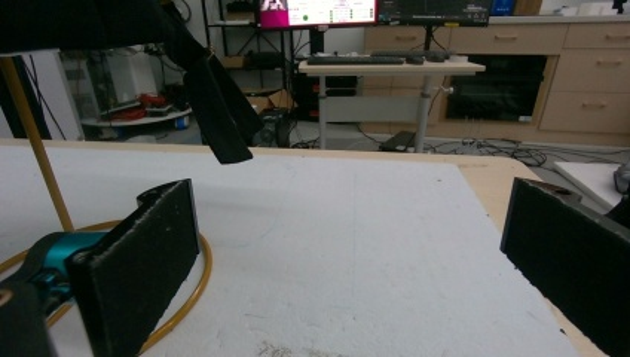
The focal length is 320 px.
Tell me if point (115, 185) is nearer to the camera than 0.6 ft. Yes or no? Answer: No.
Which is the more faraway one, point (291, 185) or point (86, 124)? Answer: Of point (291, 185) and point (86, 124), the more distant from the viewpoint is point (86, 124).
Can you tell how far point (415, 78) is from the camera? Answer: The camera sees point (415, 78) at a depth of 7.9 ft.
